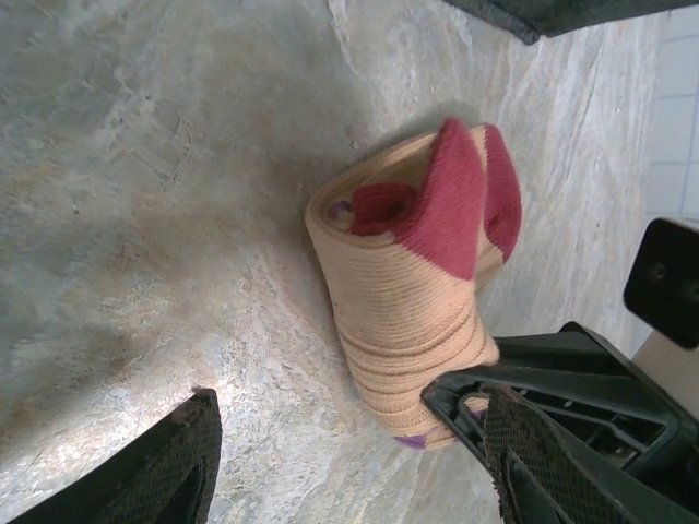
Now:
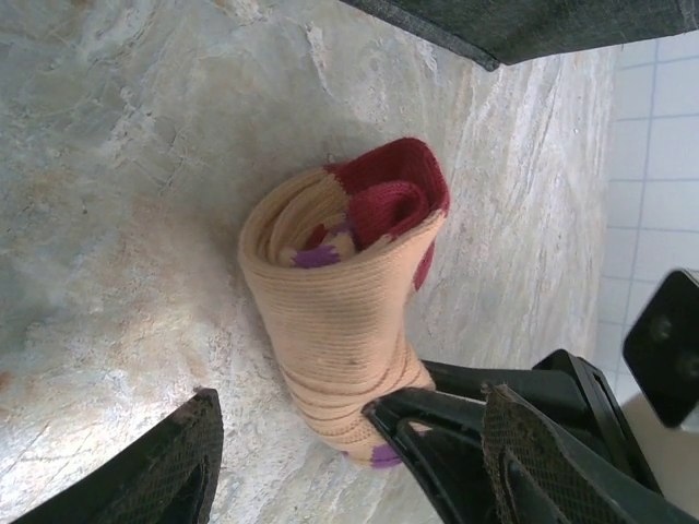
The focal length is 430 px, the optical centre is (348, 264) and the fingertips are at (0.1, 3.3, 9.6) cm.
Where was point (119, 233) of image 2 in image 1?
[117, 235]
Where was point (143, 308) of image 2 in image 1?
[147, 318]
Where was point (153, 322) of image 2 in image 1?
[158, 334]
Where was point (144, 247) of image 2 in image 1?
[146, 250]
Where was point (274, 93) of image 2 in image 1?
[292, 71]
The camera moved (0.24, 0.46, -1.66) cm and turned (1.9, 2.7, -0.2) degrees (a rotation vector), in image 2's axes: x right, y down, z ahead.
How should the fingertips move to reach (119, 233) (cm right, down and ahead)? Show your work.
Same point in image 1: (117, 235)
Lens distortion: small
Without the rotation = (117, 235) rotated by (-1.9, -2.7, 0.2) degrees = (91, 248)
Disparity in x = 91 − 119 = -28 px
Pixels from centre = 91 − 348 = -257 px
Depth = (focal length × move right − pixels from centre × move ahead) / disparity = (430 × 0.24 − (-257) × (-1.66)) / (-28) = (103.2 − 426.62) / (-28) = -323.42 / (-28) = 11.6 cm
Right of the camera = (x − centre x) × depth / focal length = (119 − 348) × 11.6 / 430 = -6.2 cm
Down from the camera = (y − centre y) × depth / focal length = (233 − 264) × 11.6 / 430 = -0.8 cm
Offset = (right, down, depth) − fingertips = (-6.2, -0.8, 11.6) − (0.1, 3.3, 9.6) = (-6.3, -4.1, 2.0) cm
Is that point where the fingertips would close? no
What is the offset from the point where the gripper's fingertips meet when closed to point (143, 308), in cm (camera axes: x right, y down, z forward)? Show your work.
Same point in image 1: (147, 318)
Lens distortion: small
Without the rotation = (147, 318) rotated by (-1.9, -2.7, 0.2) degrees = (120, 333)
Disparity in y = 333 − 308 = 25 px
Pixels from centre = 333 − 264 = 69 px
Depth = (focal length × move down − pixels from centre × move ahead) / disparity = (430 × 0.46 − 69 × (-1.66)) / 25 = (197.8 − (-114.54)) / 25 = 312.34 / 25 = 12.5 cm
Right of the camera = (x − centre x) × depth / focal length = (143 − 348) × 12.5 / 430 = -6.0 cm
Down from the camera = (y − centre y) × depth / focal length = (308 − 264) × 12.5 / 430 = 1.3 cm
Offset = (right, down, depth) − fingertips = (-6.0, 1.3, 12.5) − (0.1, 3.3, 9.6) = (-6.1, -2.0, 2.9) cm
Is that point where the fingertips would close? no
